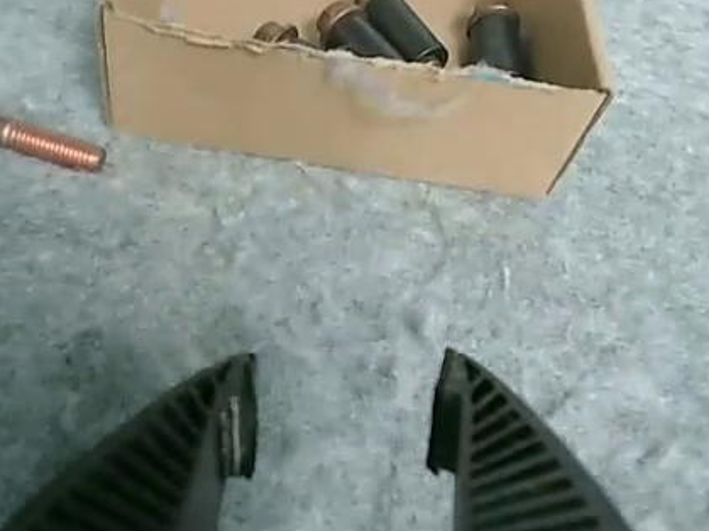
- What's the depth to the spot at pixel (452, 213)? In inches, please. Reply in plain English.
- The spot at pixel (452, 213) is at a depth of 10.0 inches.
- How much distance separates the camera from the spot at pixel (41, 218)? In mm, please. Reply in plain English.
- Along the camera's viewing axis, the spot at pixel (41, 218) is 219 millimeters out.
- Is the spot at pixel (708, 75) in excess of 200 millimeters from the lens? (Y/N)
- Y.
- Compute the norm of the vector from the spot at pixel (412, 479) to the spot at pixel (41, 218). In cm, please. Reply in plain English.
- Going straight from the spot at pixel (412, 479) to the spot at pixel (41, 218) covers 12.8 centimeters.
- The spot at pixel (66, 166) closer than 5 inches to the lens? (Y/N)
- N.
